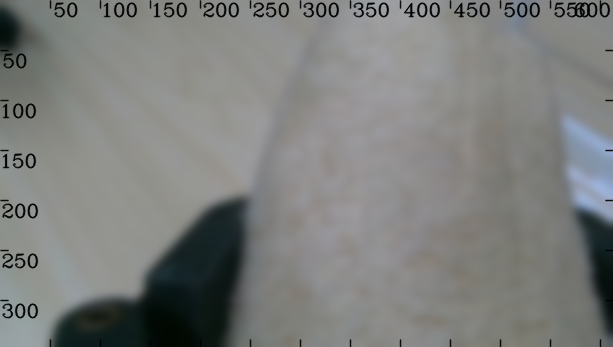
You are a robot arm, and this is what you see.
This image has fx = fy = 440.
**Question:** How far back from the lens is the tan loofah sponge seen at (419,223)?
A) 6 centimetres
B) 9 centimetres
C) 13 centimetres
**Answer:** A) 6 centimetres

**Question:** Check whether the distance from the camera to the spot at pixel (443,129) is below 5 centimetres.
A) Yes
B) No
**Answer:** B) No

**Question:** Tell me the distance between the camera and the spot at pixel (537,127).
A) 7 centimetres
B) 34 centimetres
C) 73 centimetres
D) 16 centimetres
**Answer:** A) 7 centimetres

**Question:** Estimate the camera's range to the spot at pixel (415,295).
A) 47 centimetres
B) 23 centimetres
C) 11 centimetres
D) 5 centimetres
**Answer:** D) 5 centimetres

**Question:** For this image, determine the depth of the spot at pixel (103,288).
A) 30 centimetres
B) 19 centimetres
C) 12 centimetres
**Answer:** B) 19 centimetres

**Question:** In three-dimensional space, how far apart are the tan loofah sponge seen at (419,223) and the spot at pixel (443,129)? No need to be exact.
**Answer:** 2 centimetres

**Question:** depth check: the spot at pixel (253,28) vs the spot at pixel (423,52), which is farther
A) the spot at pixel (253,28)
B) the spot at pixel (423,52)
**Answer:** A) the spot at pixel (253,28)

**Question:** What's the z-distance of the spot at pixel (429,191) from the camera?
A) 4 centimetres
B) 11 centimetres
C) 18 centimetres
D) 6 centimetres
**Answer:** D) 6 centimetres

